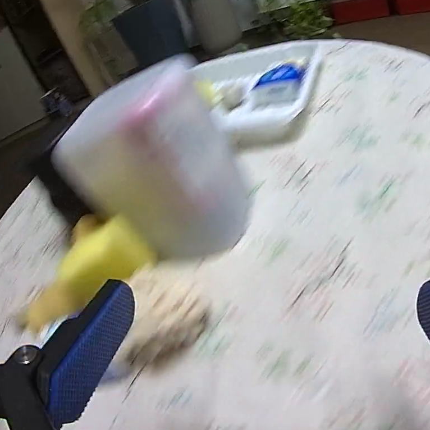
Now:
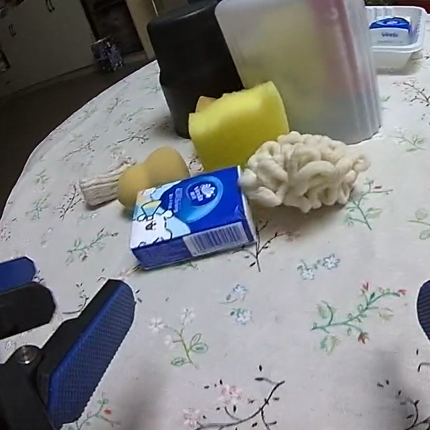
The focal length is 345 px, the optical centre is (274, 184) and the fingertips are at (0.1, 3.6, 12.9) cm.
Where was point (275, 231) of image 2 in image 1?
[143, 364]
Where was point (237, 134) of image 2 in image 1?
[92, 278]
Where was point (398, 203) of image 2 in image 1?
[246, 334]
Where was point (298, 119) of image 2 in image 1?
[159, 241]
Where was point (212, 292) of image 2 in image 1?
[99, 421]
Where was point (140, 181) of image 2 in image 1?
[40, 317]
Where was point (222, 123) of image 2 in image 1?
[78, 271]
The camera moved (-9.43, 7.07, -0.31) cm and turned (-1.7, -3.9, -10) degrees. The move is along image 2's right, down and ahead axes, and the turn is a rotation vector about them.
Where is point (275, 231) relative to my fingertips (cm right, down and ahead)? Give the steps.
Match in image 1: (143, 364)
Lens distortion: too large to triangulate
Estimated depth ≈ 20.8 cm
Right of the camera = (x - centre x) * depth / focal length = (275 - 274) * 20.8 / 345 = 0.1 cm
Down from the camera = (y - centre y) * depth / focal length = (231 - 184) * 20.8 / 345 = 2.8 cm
From the fingertips = (right, down, depth) - fingertips = (0.1, 2.8, 20.8) - (0.1, 3.6, 12.9) = (0.0, -0.8, 7.9) cm
If I closed now, would that point be between the fingertips? no
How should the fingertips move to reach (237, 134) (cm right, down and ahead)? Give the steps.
Match in image 1: (92, 278)
Lens distortion: too large to triangulate
Estimated depth ≈ 22.7 cm
Right of the camera = (x - centre x) * depth / focal length = (237 - 274) * 22.7 / 345 = -2.4 cm
Down from the camera = (y - centre y) * depth / focal length = (134 - 184) * 22.7 / 345 = -3.3 cm
From the fingertips = (right, down, depth) - fingertips = (-2.4, -3.3, 22.7) - (0.1, 3.6, 12.9) = (-2.5, -6.9, 9.8) cm
If I closed now, would that point be between the fingertips? no
